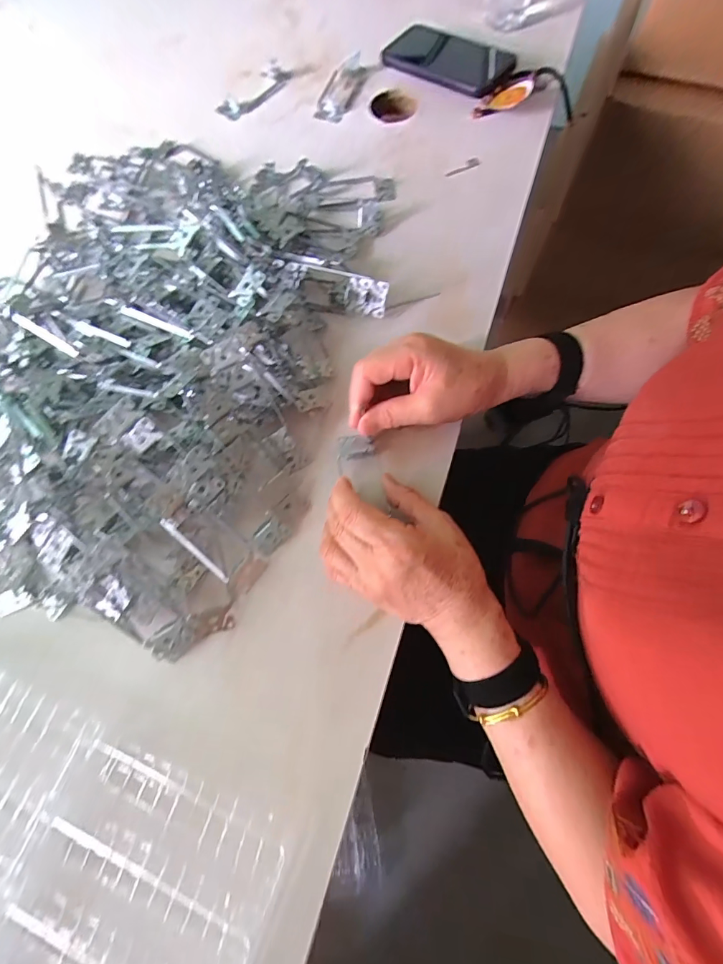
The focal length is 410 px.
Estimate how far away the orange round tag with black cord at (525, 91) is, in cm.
52.8
